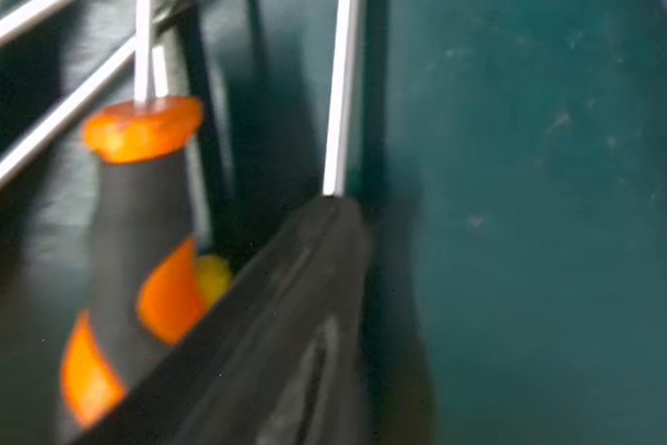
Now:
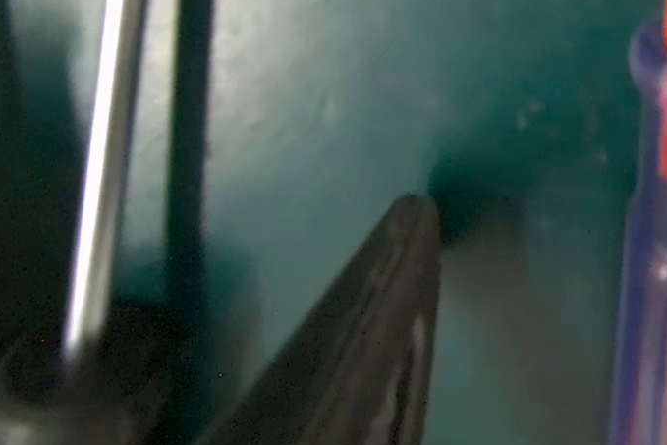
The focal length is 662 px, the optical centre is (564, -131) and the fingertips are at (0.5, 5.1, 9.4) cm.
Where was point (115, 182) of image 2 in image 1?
[349, 96]
